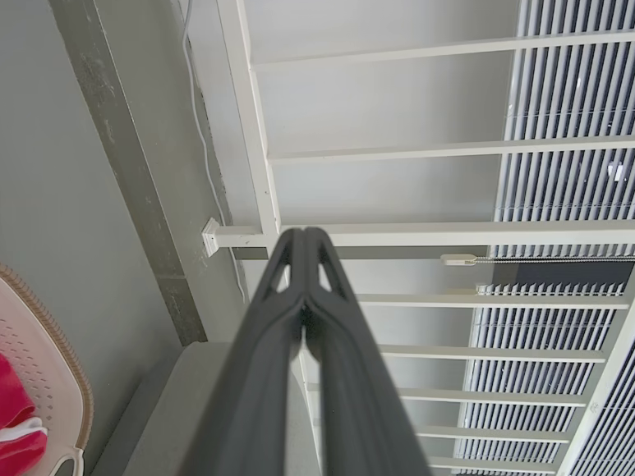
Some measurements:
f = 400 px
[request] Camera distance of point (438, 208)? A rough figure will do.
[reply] 114cm
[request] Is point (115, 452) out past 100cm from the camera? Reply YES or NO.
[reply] NO
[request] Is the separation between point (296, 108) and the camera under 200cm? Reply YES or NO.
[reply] YES
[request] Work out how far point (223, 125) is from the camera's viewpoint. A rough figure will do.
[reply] 104cm
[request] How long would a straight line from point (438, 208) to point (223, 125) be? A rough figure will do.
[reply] 63cm
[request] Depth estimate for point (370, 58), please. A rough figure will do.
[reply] 70cm
